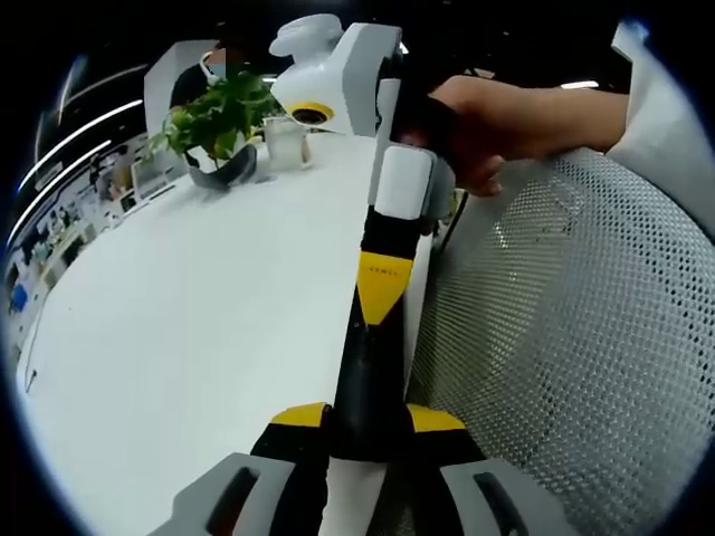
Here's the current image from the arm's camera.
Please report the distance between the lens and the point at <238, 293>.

20.1 cm

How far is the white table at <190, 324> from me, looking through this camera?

17.0 cm

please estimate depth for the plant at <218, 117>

35.5 cm

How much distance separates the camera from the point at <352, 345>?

12.6 cm

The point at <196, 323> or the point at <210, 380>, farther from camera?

The point at <196, 323>

